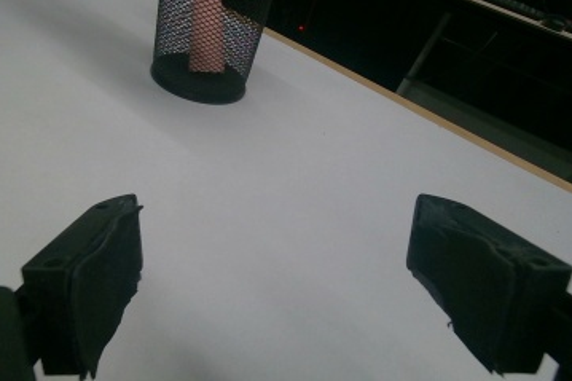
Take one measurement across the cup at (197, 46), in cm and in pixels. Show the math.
Real span ≈ 8.0 cm
Edge pixels: (154, 41), (256, 53)
Apparent span = sqrt((256 - 154)^2 + (53 - 41)^2) = 103 px
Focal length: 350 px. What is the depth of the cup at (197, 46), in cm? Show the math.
Distance = focal length * real span / apparent span = 350 * 8.0 / 103 = 27.2 cm
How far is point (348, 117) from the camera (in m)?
0.333
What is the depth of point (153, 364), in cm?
12.4
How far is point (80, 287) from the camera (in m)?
0.062
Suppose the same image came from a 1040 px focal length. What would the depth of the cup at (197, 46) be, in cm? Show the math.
Distance = focal length * real span / apparent span = 1040 * 8.0 / 103 = 80.8 cm
